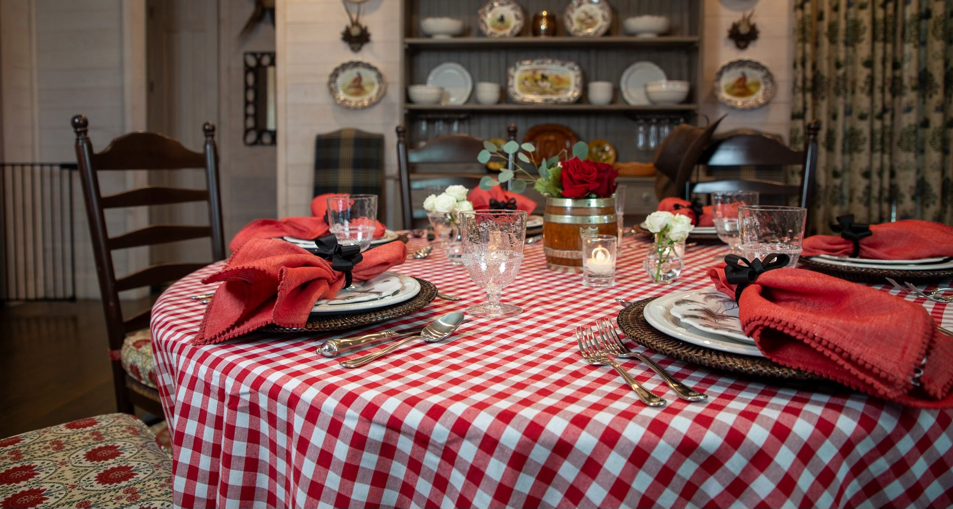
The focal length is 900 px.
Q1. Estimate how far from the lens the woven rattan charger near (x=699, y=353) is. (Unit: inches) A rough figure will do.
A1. 41 inches

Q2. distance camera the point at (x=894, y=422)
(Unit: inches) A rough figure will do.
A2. 37 inches

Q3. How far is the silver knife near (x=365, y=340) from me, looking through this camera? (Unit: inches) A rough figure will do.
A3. 46 inches

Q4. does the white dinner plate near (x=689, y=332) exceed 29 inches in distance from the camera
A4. yes

